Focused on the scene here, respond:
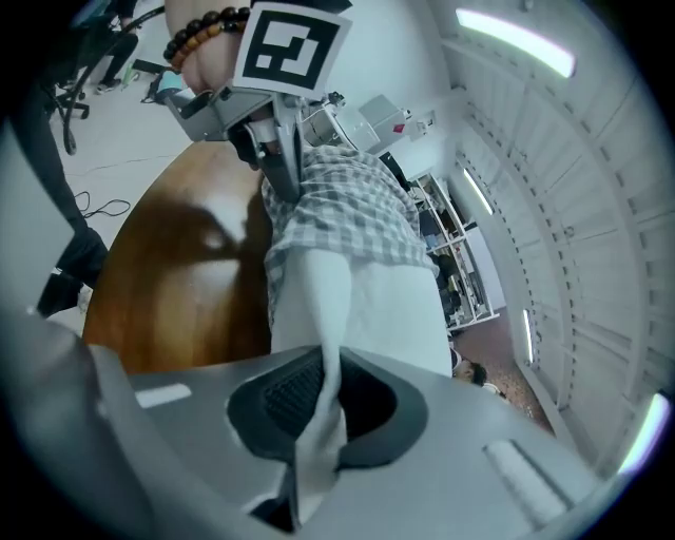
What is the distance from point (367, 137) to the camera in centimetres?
129.6

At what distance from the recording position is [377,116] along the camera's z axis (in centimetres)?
157.5

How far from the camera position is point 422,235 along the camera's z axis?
2.997 meters

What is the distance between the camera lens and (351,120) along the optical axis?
3.779 ft

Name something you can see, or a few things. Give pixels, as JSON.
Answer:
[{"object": "white pillow", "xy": [364, 306]}]

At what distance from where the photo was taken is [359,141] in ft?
4.358
